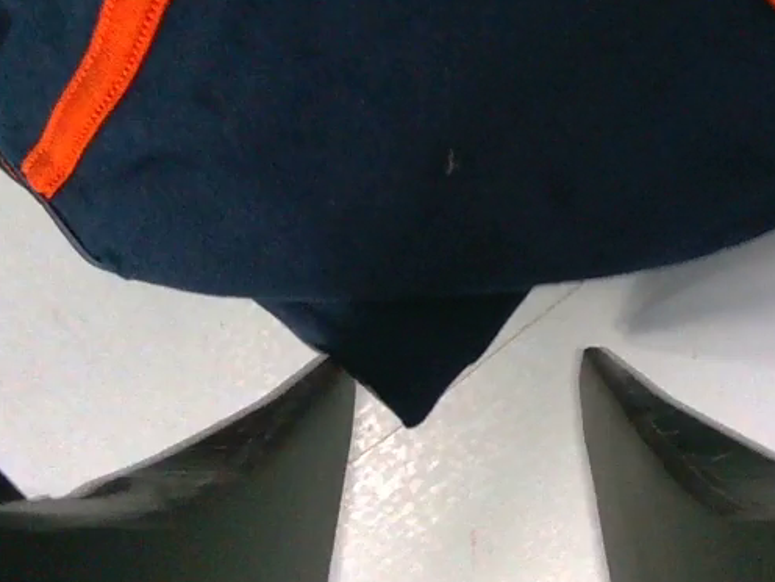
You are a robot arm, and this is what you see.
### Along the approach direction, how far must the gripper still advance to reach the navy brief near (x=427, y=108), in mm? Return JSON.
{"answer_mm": 23}

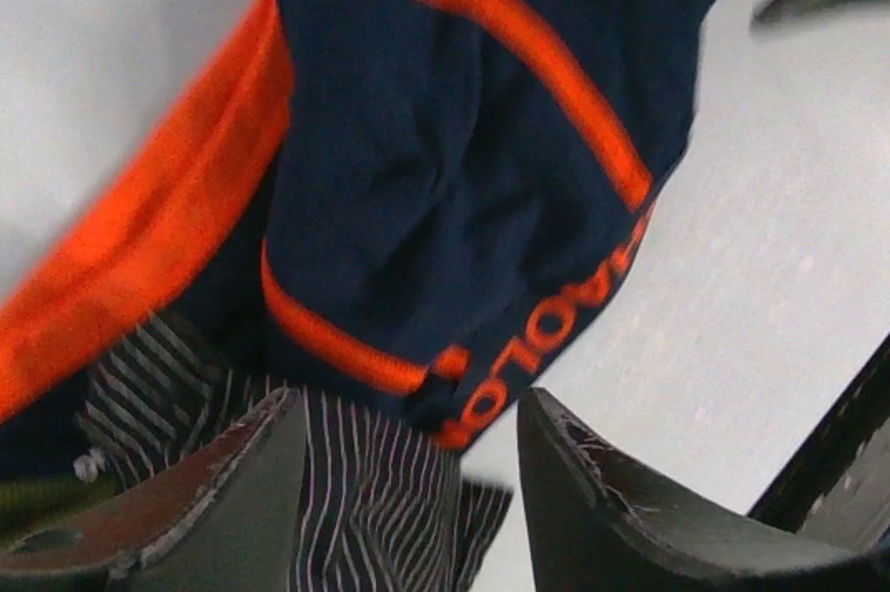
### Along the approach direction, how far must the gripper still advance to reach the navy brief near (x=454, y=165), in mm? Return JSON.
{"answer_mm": 91}

